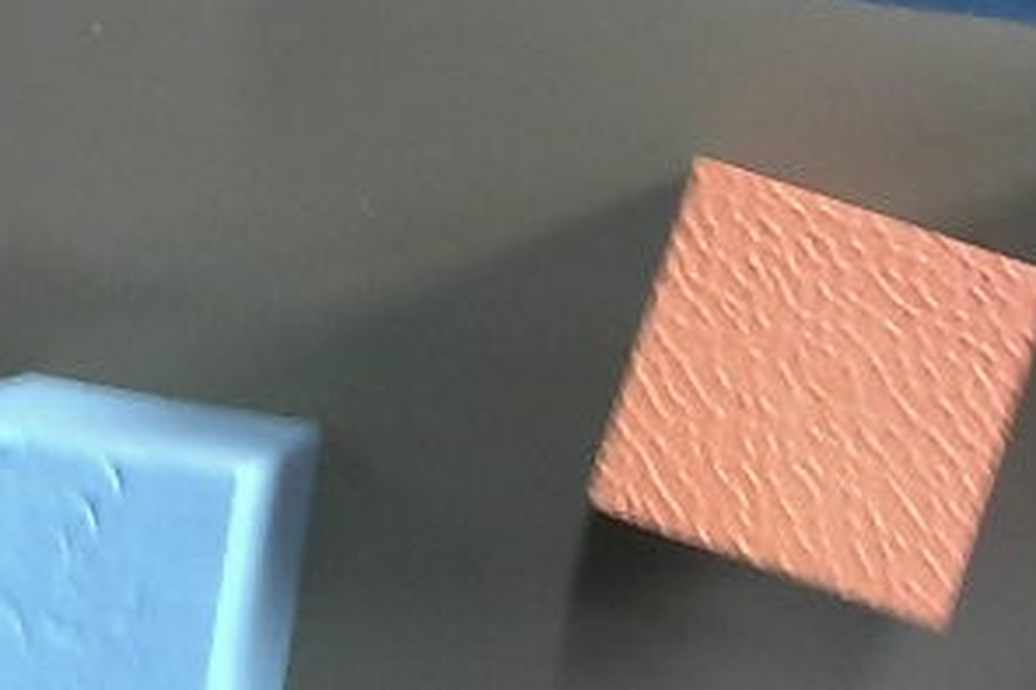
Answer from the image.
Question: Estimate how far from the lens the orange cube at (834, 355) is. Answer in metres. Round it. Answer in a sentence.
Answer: The distance from the camera to the orange cube at (834, 355) is 0.26 metres.

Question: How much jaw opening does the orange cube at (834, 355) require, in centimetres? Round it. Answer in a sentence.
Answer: The orange cube at (834, 355) measures 6 centimetres across.

